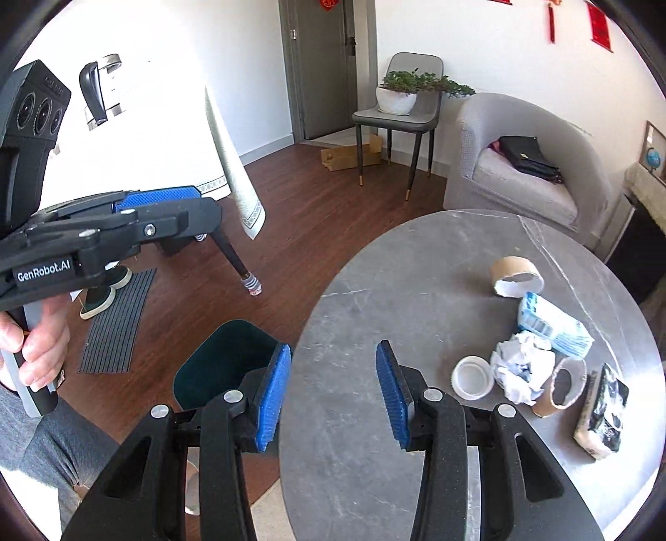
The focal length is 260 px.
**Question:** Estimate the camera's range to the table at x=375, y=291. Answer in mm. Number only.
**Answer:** 215

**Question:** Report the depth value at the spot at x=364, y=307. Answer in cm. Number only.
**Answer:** 20.5

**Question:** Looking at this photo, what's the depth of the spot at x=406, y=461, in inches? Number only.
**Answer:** 4.8

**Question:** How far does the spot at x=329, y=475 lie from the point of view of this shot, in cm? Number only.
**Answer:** 12.1

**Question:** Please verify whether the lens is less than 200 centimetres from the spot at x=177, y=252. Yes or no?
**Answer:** yes

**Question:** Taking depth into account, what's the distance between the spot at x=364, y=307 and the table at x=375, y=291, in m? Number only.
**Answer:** 0.019

